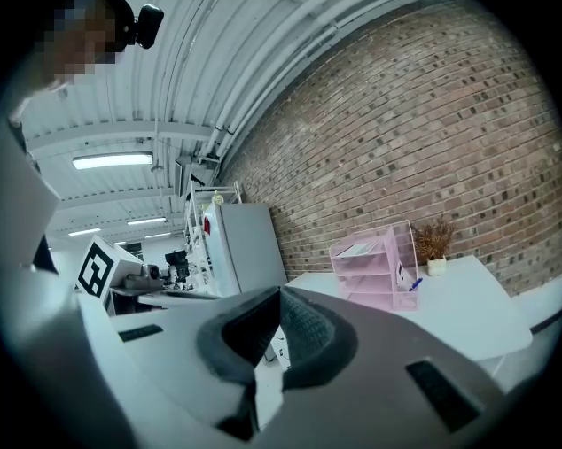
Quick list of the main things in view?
Pink organizer, dried plant in a pot, white table, fridge-like cabinet, black-and-white marker, ceiling lights, gripper
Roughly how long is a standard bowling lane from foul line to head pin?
About 18.3 m (60 ft)
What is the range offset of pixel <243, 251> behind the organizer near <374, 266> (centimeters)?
60.3
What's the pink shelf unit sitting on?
A white table
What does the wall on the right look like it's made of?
Brick
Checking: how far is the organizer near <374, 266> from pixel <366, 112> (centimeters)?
88.7
